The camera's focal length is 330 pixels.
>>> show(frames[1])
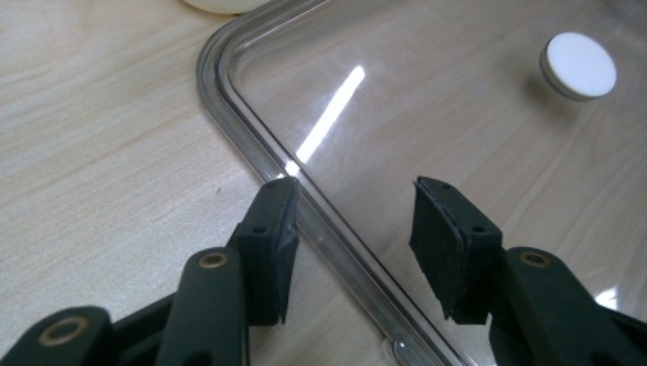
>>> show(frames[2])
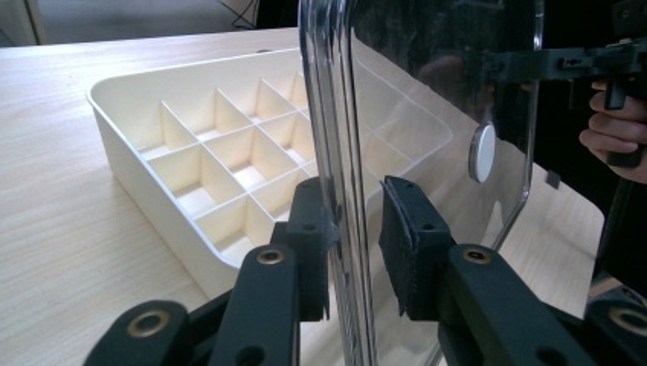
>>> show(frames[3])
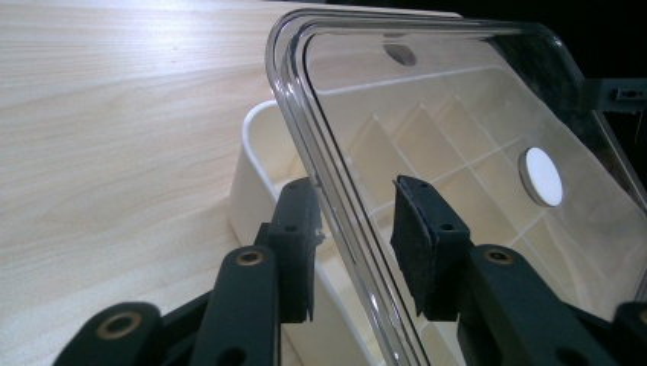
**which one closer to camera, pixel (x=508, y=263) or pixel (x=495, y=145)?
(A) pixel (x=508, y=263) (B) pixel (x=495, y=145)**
A

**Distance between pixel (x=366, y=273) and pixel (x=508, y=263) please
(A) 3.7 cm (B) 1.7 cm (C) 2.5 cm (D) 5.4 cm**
A

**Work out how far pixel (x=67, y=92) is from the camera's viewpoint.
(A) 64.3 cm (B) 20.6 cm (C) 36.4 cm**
B

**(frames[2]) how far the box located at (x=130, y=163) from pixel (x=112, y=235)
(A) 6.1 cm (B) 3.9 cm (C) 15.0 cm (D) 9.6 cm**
A

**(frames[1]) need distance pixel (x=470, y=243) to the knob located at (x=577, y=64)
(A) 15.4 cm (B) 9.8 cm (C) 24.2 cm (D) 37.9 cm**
A

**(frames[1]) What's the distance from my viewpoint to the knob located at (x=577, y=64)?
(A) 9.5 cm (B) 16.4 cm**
B

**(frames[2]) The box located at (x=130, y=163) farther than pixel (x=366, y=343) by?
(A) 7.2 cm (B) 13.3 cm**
B

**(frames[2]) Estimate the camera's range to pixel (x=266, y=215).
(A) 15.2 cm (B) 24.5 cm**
B

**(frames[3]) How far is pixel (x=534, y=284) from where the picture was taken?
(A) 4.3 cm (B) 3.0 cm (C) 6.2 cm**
C

